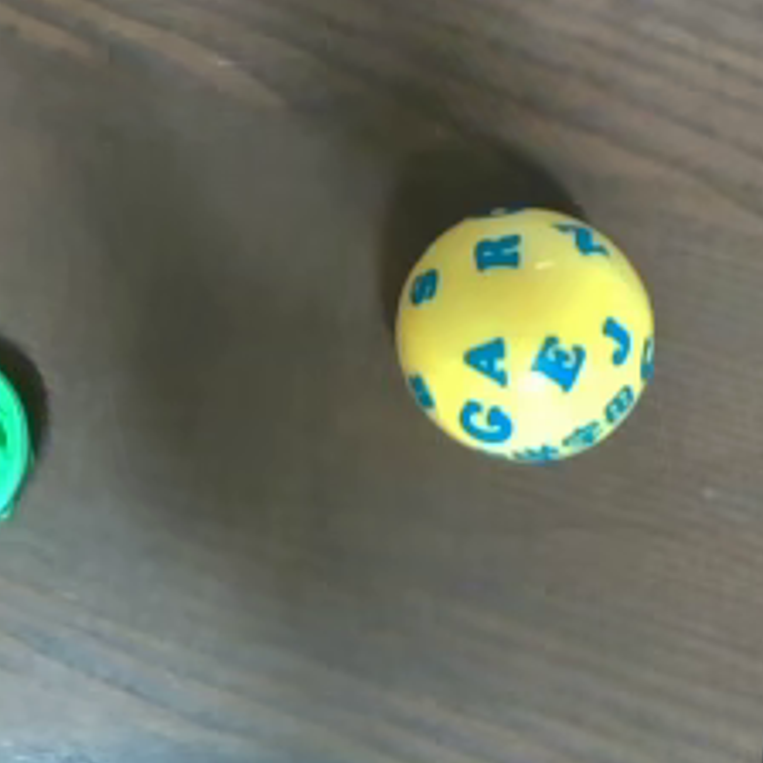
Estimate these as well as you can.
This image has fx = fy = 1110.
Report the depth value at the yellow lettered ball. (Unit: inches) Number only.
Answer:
10.3
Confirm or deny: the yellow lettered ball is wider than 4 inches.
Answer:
no
